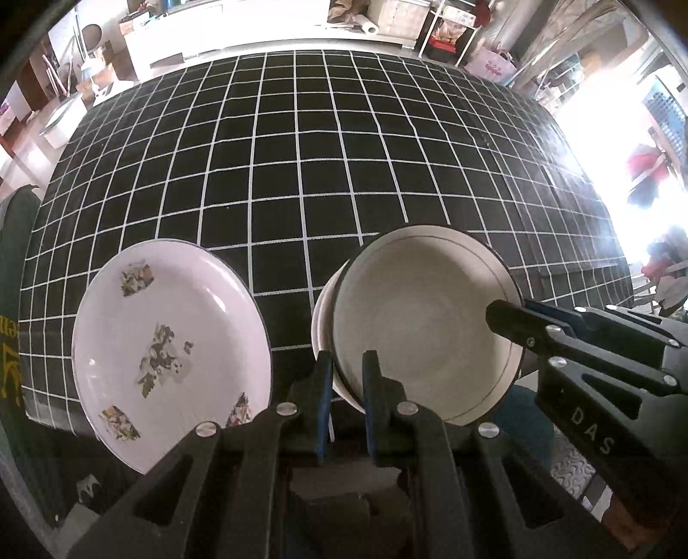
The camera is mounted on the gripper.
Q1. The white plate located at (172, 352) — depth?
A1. 0.162 m

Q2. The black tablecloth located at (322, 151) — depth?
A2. 0.247 m

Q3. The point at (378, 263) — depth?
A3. 0.132 m

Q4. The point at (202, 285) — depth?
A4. 0.171 m

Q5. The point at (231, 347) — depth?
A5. 0.169 m

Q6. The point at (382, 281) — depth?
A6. 0.135 m

